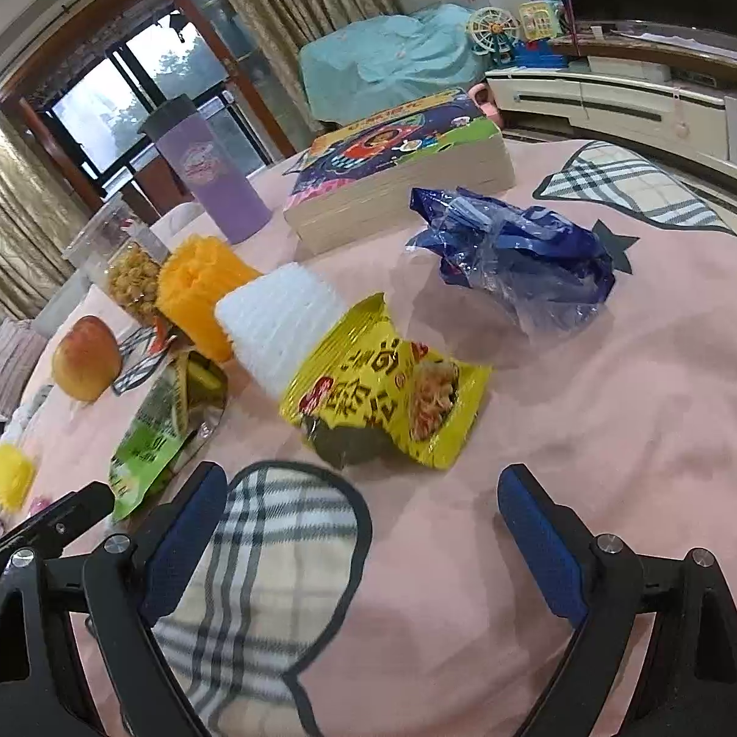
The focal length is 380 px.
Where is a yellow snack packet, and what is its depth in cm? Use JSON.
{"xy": [370, 391], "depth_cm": 11.3}
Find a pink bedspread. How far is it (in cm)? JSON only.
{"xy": [617, 435], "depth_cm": 10.1}
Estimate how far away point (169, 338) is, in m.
0.274
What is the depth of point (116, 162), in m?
2.496
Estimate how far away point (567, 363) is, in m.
0.127
